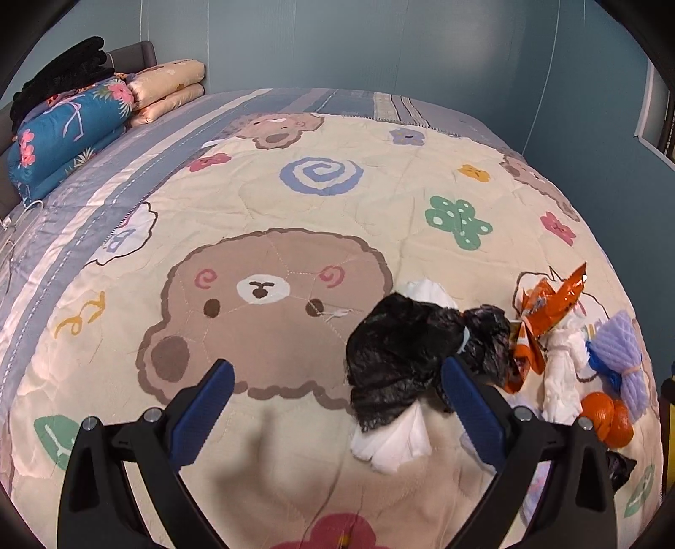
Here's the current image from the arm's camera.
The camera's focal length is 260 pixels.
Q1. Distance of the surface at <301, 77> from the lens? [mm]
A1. Somewhere near 1137 mm.

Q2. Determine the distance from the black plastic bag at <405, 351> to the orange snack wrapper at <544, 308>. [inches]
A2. Roughly 5.5 in.

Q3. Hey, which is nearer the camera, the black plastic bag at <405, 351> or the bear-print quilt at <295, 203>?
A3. Going with the black plastic bag.

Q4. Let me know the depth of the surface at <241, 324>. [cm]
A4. The camera is 19.5 cm from the surface at <241, 324>.

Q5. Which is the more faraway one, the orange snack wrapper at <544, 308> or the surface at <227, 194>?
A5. It's the surface at <227, 194>.

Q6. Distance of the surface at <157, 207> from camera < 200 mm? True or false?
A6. false

